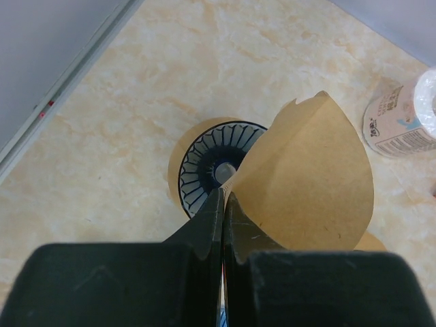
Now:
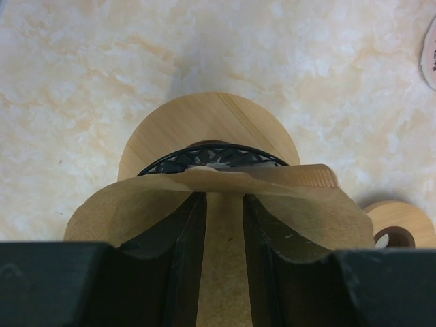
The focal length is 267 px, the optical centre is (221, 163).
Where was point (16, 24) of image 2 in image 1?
[92, 83]
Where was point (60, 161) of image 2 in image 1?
[99, 178]
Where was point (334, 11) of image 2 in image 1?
[303, 95]
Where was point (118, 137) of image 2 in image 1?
[147, 163]
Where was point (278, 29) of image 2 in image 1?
[267, 102]
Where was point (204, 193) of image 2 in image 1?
moved
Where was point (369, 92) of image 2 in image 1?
hidden
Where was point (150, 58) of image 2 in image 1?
[179, 112]
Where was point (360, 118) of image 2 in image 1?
hidden
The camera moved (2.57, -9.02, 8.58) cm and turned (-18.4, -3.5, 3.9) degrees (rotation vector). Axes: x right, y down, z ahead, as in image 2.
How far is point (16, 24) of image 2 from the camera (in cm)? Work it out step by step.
Same point in image 1: (92, 83)
Lens distortion: small
Without the rotation = (92, 83) rotated by (18.4, 3.5, -3.9) degrees = (84, -9)
Disparity in x = 84 - 16 = 68 px
Pixels from centre = 84 - 221 = -137 px
Depth = (focal length × move right - pixels from centre × move ahead) / disparity = (267 × 2.57 - (-137) × 8.58) / 68 = (686.19 - (-1175.46)) / 68 = 1861.65 / 68 = 27.4 cm
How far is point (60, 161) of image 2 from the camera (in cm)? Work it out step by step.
Same point in image 1: (99, 178)
Lens distortion: small
Without the rotation = (99, 178) rotated by (18.4, 3.5, -3.9) degrees = (113, 99)
Disparity in y = 99 - 161 = -62 px
Pixels from centre = 99 - 163 = -64 px
Depth = (focal length × move down - pixels from centre × move ahead) / disparity = (267 × (-9.02) - (-64) × 8.58) / (-62) = (-2408.34 - (-549.12)) / (-62) = -1859.22 / (-62) = 30.0 cm
